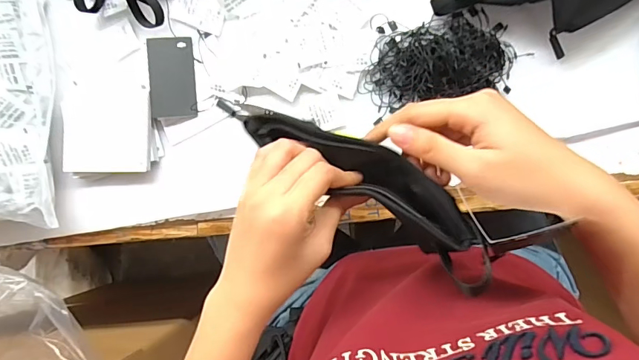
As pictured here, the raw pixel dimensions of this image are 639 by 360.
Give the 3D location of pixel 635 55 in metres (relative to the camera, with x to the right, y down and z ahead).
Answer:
(0.305, -0.120, 0.402)

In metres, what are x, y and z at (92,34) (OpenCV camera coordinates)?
(-0.275, -0.176, 0.504)

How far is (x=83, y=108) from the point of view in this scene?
489mm

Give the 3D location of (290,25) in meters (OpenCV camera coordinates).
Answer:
(-0.031, -0.167, 0.451)

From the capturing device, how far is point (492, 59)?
1.361 feet

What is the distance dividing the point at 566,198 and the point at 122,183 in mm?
448

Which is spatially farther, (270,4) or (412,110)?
(270,4)

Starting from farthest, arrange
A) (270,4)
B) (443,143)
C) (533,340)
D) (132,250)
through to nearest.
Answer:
(132,250) → (270,4) → (443,143) → (533,340)

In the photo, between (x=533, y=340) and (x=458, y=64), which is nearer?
(x=533, y=340)

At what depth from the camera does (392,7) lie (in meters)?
0.443

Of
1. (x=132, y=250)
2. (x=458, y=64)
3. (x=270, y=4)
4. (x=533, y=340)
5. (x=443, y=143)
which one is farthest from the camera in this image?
(x=132, y=250)

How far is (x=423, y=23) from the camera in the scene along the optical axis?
17.13 inches

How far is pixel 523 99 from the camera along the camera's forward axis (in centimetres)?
41.7

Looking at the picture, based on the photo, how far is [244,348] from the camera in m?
0.292

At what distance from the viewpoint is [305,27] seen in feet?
1.471

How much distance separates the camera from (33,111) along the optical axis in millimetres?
474

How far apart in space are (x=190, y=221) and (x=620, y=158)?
456mm

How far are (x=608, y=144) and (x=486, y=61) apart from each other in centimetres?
14.5

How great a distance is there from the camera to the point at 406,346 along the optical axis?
0.263m

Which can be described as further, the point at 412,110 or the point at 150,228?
the point at 150,228

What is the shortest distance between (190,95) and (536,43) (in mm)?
372

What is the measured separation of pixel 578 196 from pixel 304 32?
1.029 feet

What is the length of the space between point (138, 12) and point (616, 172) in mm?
530
